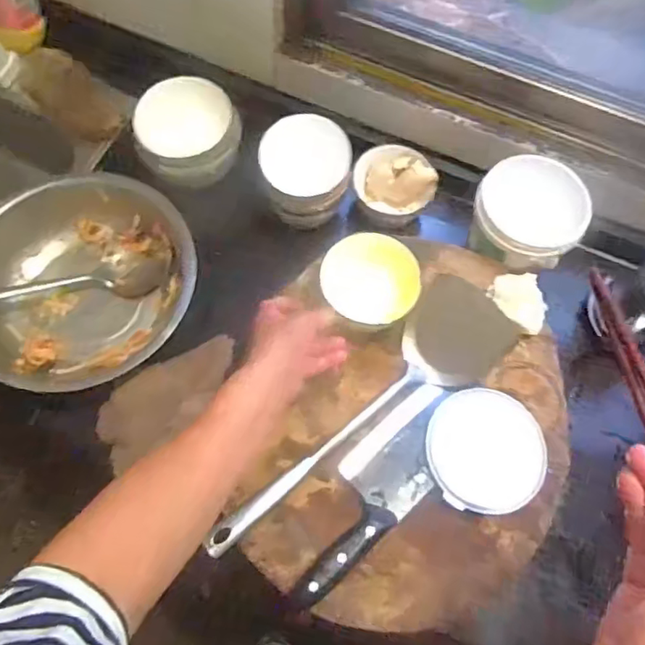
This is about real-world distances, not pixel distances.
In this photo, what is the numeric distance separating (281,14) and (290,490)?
58.4 cm

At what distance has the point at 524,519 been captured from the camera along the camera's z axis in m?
0.61

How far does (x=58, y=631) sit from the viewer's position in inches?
12.27

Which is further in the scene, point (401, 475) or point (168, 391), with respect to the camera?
point (168, 391)

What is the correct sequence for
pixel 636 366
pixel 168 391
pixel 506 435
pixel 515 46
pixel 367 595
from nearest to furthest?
pixel 636 366 → pixel 367 595 → pixel 506 435 → pixel 168 391 → pixel 515 46

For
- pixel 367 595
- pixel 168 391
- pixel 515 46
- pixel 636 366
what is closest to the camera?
pixel 636 366

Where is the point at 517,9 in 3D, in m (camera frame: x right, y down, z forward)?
(0.289, -0.464, 0.852)

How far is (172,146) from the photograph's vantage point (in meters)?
0.74

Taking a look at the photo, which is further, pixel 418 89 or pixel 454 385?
pixel 418 89

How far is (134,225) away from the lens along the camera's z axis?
29.59 inches

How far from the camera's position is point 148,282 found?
0.75 metres

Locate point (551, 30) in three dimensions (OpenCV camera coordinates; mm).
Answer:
(328, -419, 827)

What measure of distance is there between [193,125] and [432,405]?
0.46 meters

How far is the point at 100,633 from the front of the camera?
1.126ft

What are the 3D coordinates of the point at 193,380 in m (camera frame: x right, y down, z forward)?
(-0.157, 0.070, 0.701)

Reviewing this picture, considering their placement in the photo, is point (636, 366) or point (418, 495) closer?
point (636, 366)

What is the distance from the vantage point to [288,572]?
1.855ft

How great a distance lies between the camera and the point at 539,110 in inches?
29.36

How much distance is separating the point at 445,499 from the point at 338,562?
122 mm

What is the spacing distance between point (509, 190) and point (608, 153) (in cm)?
17.5

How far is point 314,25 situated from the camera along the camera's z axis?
2.371 ft

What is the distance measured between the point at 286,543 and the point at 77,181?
1.717 ft

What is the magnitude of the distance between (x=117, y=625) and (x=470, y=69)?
0.71 m
